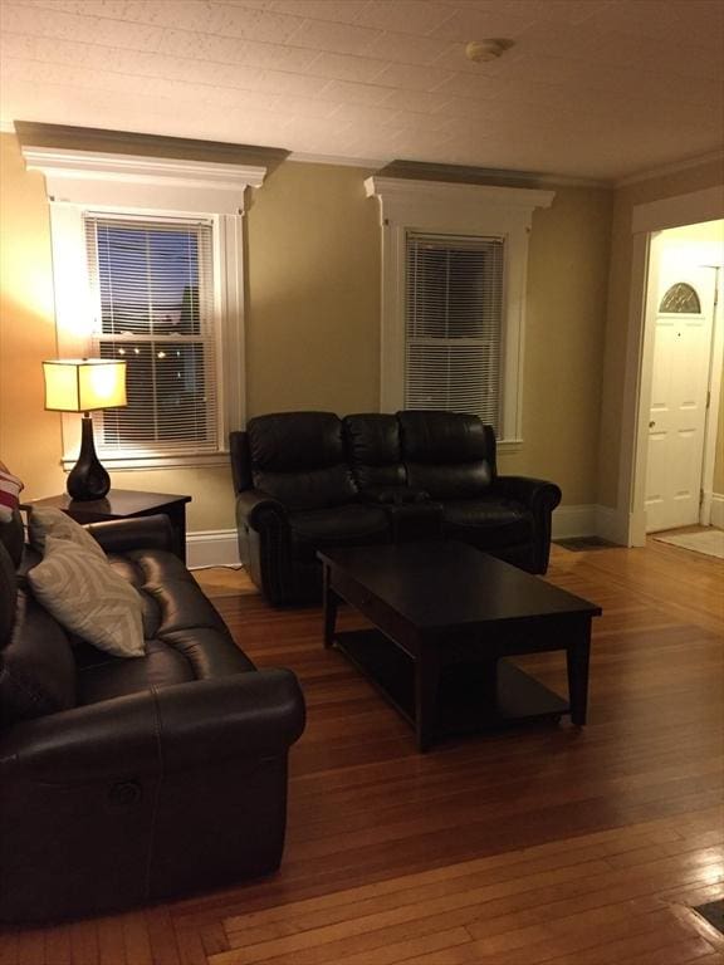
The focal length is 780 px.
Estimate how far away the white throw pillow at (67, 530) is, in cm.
281.4
